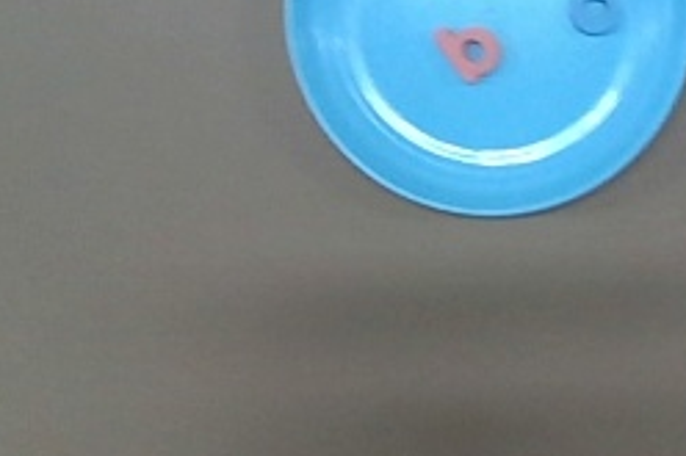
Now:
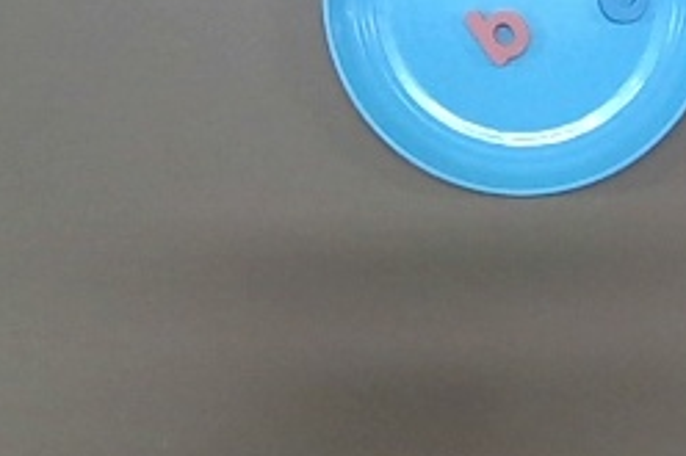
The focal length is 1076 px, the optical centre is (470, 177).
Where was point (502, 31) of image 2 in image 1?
[471, 48]
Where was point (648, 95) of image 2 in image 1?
[624, 108]
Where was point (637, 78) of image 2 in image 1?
[613, 92]
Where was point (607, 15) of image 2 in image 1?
[579, 27]
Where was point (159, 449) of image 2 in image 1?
out of view
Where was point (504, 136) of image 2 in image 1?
[478, 155]
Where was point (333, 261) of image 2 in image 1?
[308, 289]
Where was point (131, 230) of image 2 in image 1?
[104, 263]
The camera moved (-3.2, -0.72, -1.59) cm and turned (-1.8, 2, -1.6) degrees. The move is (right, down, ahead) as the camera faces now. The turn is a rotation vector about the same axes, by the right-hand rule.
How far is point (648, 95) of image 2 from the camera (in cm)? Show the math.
Same point in image 1: (624, 108)
Lens distortion: small
Without the rotation = (624, 108) rotated by (1.8, -2, 1.6) degrees = (589, 78)
Disparity in x = 589 − 648 = -59 px
Pixels from centre = 589 − 470 = 119 px
Depth = (focal length × move right − pixels from centre × move ahead) ÷ disparity = (1076 × (-3.2) − 119 × (-1.59)) ÷ (-59) = (-3443.2 − (-189.21)) ÷ (-59) = -3253.99 ÷ (-59) = 55.2 cm
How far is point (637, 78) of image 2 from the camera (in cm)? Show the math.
Same point in image 1: (613, 92)
Lens distortion: small
Without the rotation = (613, 92) rotated by (1.8, -2, 1.6) degrees = (578, 62)
Disparity in x = 578 − 637 = -59 px
Pixels from centre = 578 − 470 = 108 px
Depth = (focal length × move right − pixels from centre × move ahead) ÷ disparity = (1076 × (-3.2) − 108 × (-1.59)) ÷ (-59) = (-3443.2 − (-171.72)) ÷ (-59) = -3271.48 ÷ (-59) = 55.4 cm
